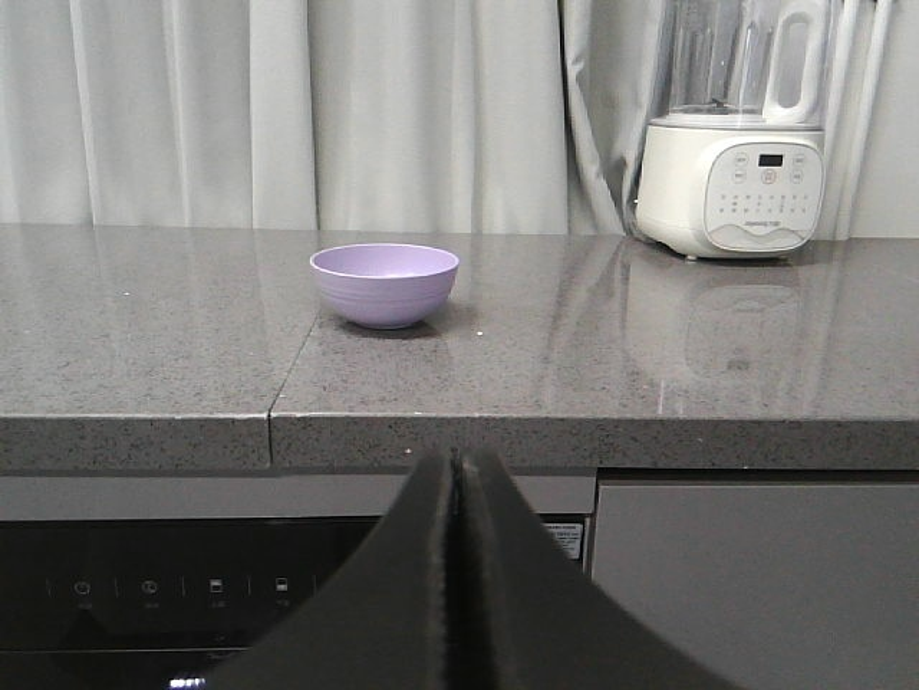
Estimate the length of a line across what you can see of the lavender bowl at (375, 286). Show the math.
True size ≈ 11.5 cm
Endpoints: (318, 286), (451, 286)
Size in pixels = 451 - 318 = 133 px
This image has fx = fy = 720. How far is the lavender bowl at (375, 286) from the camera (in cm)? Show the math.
Depth = focal length · true size / size in pixels = 720 · 11.5 / 133 = 62.3 cm
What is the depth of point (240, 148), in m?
1.05
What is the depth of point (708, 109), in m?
0.96
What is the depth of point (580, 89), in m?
1.04
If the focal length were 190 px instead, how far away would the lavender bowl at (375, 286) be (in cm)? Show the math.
Depth = focal length · true size / size in pixels = 190 · 11.5 / 133 = 16.4 cm
